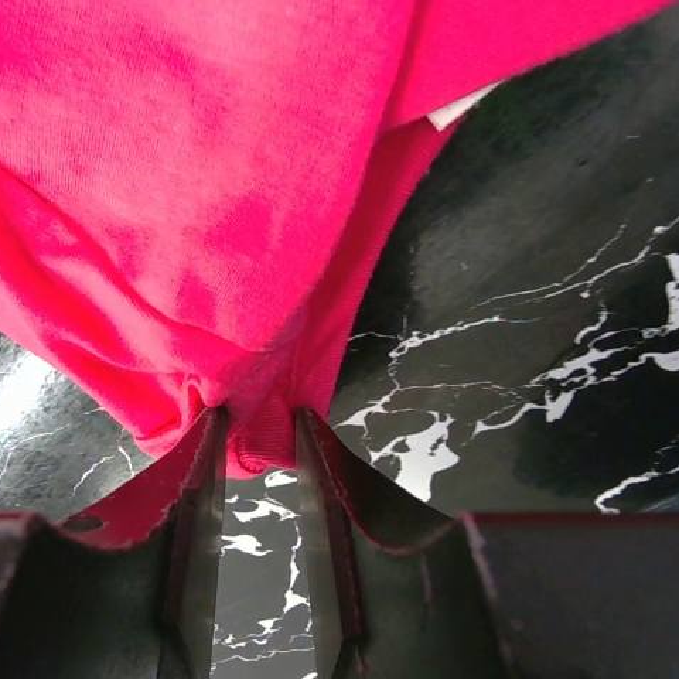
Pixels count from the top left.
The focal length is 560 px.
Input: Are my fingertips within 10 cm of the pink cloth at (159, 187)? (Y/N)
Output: Y
